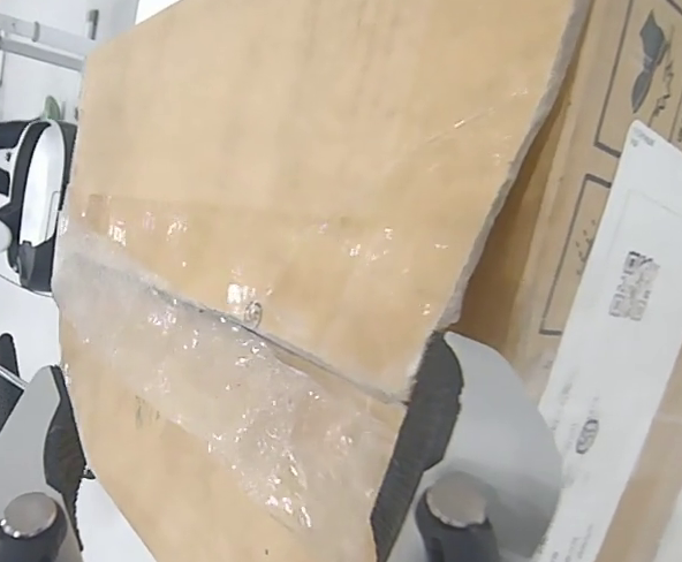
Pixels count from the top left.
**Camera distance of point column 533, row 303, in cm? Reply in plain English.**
The distance between the lens and point column 533, row 303 is 12.3 cm.

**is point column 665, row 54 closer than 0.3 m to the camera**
yes

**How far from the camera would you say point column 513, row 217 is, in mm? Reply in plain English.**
Along the camera's viewing axis, point column 513, row 217 is 127 mm out.

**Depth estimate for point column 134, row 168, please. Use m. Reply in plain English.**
Point column 134, row 168 lies at roughly 0.259 m from the camera.

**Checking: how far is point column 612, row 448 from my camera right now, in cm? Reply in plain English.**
Seen from the camera, point column 612, row 448 lies at a depth of 17.2 cm.

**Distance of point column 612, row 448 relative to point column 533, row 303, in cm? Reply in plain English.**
The Euclidean distance from point column 533, row 303 to point column 612, row 448 measures 7.9 cm.

